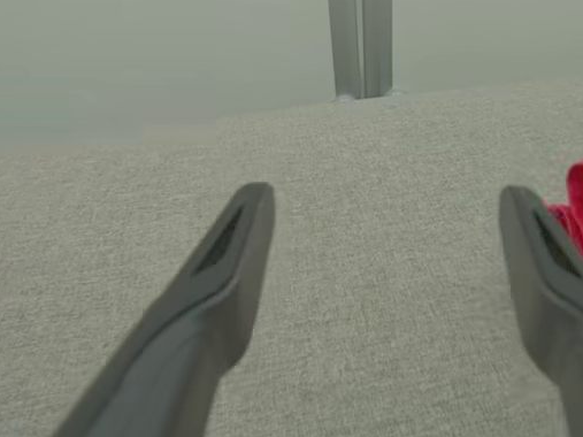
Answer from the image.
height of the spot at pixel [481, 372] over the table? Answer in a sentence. Measured up from the table, the spot at pixel [481, 372] is at 0.0 cm.
